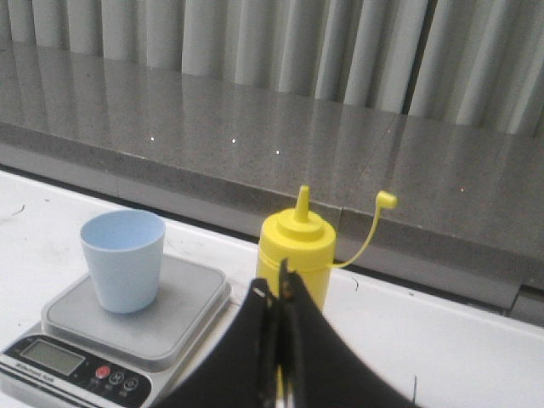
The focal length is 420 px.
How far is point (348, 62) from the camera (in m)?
1.12
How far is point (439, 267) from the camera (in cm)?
54.1
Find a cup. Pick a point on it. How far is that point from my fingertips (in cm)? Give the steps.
Where the fingertips would meet: pixel (280, 309), depth ≈ 11.7 cm
Cup: pixel (123, 259), depth ≈ 36.5 cm
Ahead = object depth − fingertip depth = 36.5 − 11.7 = 24.8 cm
Right of the fingertips ≈ -12.9 cm
Down from the fingertips ≈ 2.5 cm
Straight-line distance = √(ahead² + right² + down²) = √(24.8² + (-12.9)² + 2.5²) = 28.1 cm
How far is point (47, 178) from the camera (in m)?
0.73
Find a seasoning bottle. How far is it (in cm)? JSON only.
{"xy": [298, 246], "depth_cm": 32.1}
